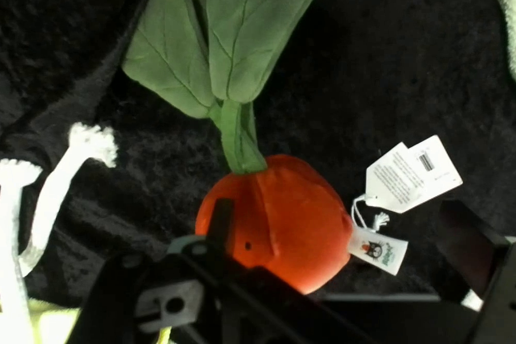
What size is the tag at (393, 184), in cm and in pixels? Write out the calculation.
Physical size ≈ 4.0 cm
Endpoints: (367, 205), (421, 163)
Apparent size = √((421 - 367)² + (205 - 163)²) = 68 px
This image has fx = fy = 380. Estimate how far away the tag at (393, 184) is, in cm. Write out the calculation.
Depth = focal length × physical size / apparent size = 380 × 4.0 / 68 = 22.4 cm
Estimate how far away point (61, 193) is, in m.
0.244
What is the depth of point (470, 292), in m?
0.228
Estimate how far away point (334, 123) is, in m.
0.227
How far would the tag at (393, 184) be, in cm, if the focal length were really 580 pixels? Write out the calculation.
Depth = focal length × physical size / apparent size = 580 × 4.0 / 68 = 34.1 cm
